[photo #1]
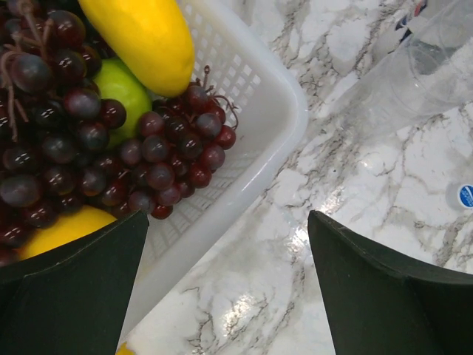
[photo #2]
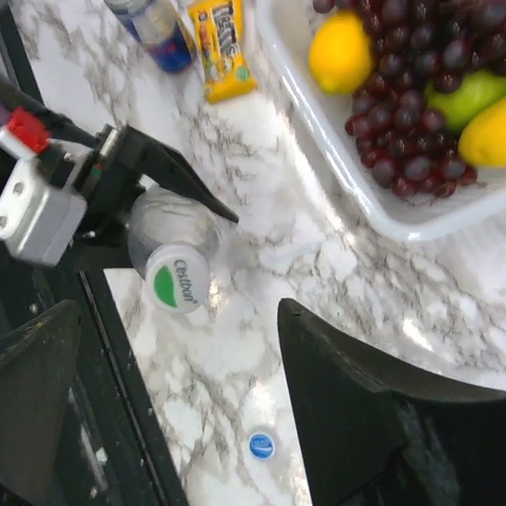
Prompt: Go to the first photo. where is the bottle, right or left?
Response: right

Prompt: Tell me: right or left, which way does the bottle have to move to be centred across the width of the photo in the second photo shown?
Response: right

